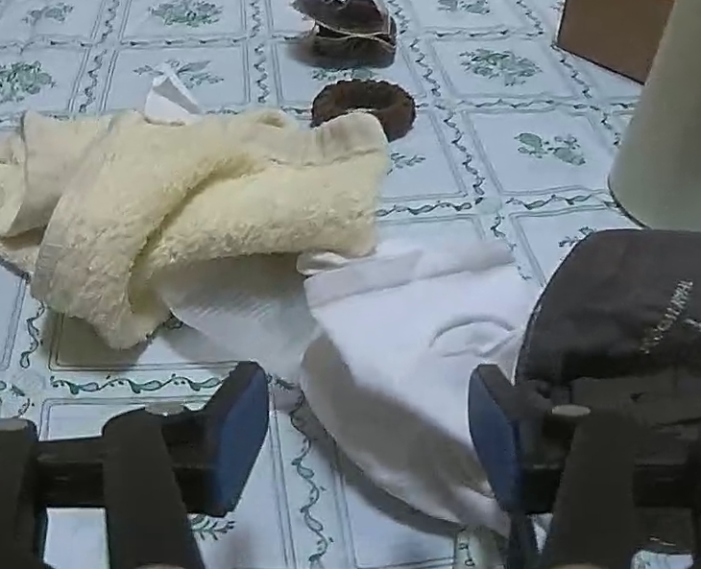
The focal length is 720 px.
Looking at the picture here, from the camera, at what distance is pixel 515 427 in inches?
4.14

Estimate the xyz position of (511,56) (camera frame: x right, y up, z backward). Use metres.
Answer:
(0.103, 0.144, -0.432)

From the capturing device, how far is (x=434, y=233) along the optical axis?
315 mm

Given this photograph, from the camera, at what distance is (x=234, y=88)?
0.386 metres

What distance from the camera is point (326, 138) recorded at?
0.946 ft

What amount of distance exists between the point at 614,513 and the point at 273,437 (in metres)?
0.175

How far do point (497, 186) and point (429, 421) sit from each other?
0.579ft

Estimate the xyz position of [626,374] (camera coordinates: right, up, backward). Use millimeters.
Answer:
(87, -30, -216)

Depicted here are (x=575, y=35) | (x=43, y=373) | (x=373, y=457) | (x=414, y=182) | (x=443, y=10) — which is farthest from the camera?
(x=443, y=10)

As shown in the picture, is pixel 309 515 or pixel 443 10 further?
pixel 443 10

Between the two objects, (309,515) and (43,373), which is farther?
(43,373)

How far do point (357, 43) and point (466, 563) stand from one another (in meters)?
0.301

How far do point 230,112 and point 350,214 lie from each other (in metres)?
0.139

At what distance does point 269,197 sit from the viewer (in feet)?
0.852

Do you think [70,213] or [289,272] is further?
[289,272]

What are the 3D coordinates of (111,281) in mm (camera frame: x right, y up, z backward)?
(-79, 0, -229)

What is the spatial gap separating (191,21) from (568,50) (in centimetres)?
25.1

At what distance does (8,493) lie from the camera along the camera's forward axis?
75 mm

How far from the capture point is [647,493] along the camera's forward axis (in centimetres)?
9.1

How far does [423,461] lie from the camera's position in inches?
8.05

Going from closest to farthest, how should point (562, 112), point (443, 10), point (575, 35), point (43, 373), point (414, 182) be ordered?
point (43, 373)
point (414, 182)
point (562, 112)
point (575, 35)
point (443, 10)

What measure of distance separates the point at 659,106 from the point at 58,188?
264 millimetres

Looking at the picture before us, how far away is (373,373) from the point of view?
198mm
